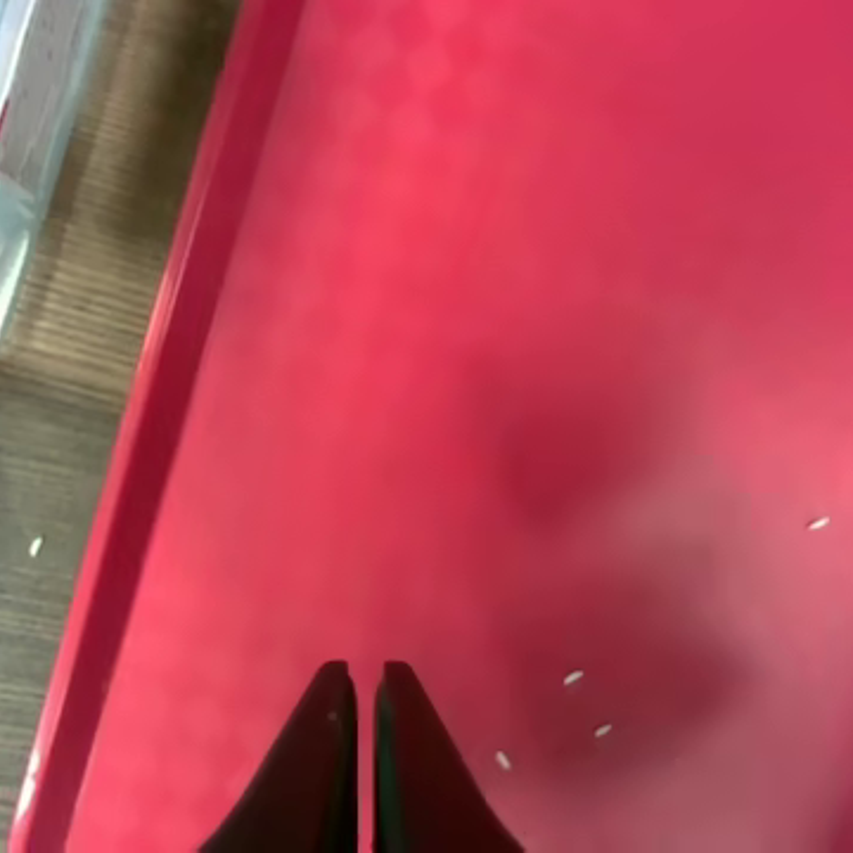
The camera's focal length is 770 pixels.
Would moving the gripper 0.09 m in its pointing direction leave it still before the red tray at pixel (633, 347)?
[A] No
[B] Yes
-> [B] Yes
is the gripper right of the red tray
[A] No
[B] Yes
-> [A] No
